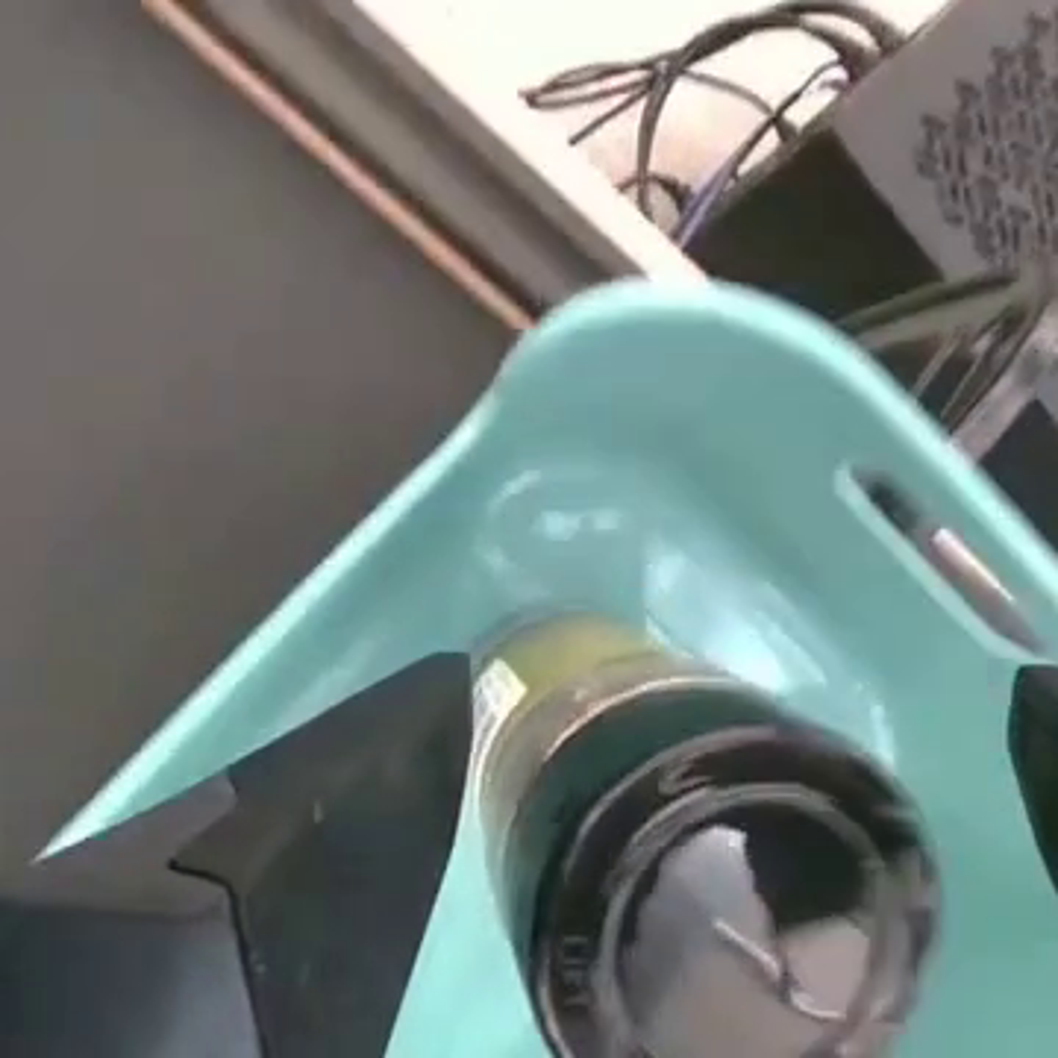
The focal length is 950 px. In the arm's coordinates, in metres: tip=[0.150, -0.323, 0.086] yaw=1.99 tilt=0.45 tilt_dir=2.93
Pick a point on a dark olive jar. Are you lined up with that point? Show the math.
Dark olive jar: at (703, 824)
Spot straight below the gripper: (756, 693)
Gap right in the picture ≈ -0.010 m
Gap up in the picture ≈ -0.010 m
Picture right, in the arm's axes = (cos(yaw), sin(yaw)) = (cos(1.99), sin(1.99)) = (-0.407, 0.913)
Picture up, in the arm's axes = (-sin(yaw), cos(yaw)) = (-0.913, -0.407)
Move = gap right × picture right + gap up × picture up = -0.010 × (-0.407, 0.913) + (-0.010) × (-0.913, -0.407) = (0.013, -0.005) m
New position = tip + move = (0.150, -0.323) + (0.013, -0.005) = (0.163, -0.328) m
Length of the move = √(0.013² + (-0.005)²) = 0.014 m
Lined up (within 0.02 m)? 0.014 < 0.02, so yes
